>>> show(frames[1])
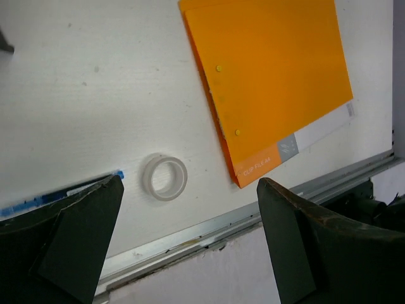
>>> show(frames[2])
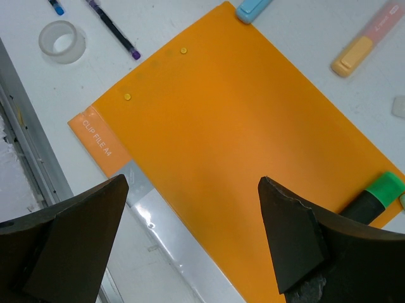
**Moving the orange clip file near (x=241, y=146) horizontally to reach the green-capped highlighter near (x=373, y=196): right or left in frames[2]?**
right

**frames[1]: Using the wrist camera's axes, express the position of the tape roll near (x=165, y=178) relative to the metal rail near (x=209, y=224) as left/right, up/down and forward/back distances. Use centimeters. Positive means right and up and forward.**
-5.5, 7.0, -4.8

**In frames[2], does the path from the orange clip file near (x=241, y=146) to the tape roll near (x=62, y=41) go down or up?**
up

